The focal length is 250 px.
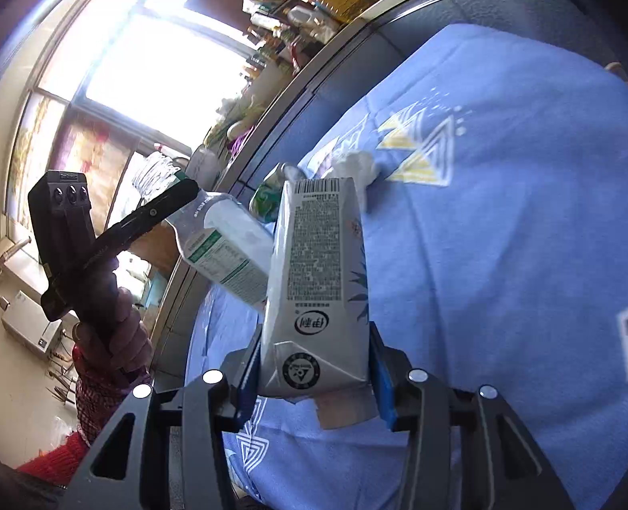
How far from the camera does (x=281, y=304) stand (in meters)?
0.10

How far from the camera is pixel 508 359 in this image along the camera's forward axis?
0.11 meters

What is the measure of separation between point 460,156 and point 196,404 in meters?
0.25

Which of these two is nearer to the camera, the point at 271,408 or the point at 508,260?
the point at 508,260

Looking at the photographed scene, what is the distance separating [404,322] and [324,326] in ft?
0.38

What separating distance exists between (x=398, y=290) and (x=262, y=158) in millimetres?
717

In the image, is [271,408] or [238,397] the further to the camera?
[271,408]

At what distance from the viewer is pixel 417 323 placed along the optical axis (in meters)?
0.17

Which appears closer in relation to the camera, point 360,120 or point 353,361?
point 353,361

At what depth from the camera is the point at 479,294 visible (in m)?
0.14

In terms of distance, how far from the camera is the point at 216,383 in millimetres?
70

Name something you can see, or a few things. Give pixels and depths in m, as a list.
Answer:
- can (267,195): 0.402 m
- white milk carton (320,276): 0.108 m
- blue tablecloth (494,235): 0.143 m
- crumpled white tissue (355,163): 0.262 m

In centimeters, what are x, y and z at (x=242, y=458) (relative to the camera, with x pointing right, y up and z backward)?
(-11.4, -31.6, -27.3)

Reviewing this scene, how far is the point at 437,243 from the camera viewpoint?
184 millimetres

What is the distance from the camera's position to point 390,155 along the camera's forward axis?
26.9 centimetres

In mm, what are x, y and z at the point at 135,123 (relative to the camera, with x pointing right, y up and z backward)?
(-1070, 813, -1029)

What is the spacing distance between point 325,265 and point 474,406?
85mm

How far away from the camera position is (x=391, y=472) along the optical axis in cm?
12.6
